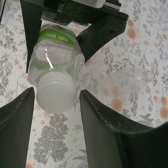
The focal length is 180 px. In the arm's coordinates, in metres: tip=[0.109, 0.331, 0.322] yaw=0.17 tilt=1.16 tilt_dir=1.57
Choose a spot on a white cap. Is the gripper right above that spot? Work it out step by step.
White cap: at (55, 93)
Where the gripper would land: (56, 92)
Error right in the image ≈ -0.003 m
Error up in the image ≈ -0.001 m
Image right, in the arm's axes = (cos(yaw), sin(yaw)) = (cos(0.17), sin(0.17)) = (0.986, 0.169)
Image up, in the arm's axes = (-sin(yaw), cos(yaw)) = (-0.169, 0.986)
Move = error right × image right + error up × image up = -0.003 × (0.986, 0.169) + (-0.001) × (-0.169, 0.986) = (-0.003, -0.001) m
Target = tip + move = (0.109, 0.331) + (-0.003, -0.001) = (0.106, 0.330) m
Length of the move = √((-0.003)² + (-0.001)²) = 0.003 m
Lined up (within 0.02 m)? 0.003 < 0.02, so yes
